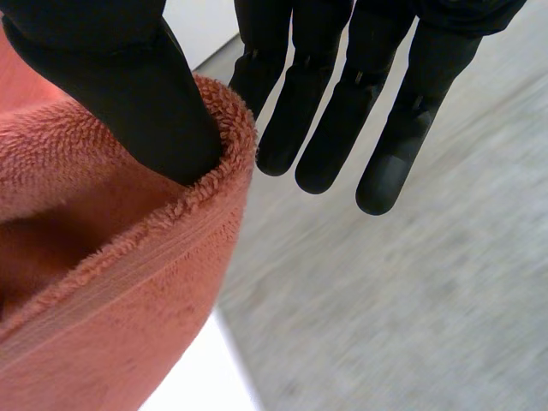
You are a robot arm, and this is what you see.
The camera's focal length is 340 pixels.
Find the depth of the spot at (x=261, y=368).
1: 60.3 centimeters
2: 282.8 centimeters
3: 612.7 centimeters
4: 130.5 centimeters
1
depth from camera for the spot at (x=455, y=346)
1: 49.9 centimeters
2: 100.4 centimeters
1
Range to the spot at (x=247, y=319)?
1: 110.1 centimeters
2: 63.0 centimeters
2
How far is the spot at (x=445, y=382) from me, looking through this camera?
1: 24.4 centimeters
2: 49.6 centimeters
2
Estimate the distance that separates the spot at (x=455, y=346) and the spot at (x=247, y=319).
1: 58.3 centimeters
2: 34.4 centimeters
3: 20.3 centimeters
2
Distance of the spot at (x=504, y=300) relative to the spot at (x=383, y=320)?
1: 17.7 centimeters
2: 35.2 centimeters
1
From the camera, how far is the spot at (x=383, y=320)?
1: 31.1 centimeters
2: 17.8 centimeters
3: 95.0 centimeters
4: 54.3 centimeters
4
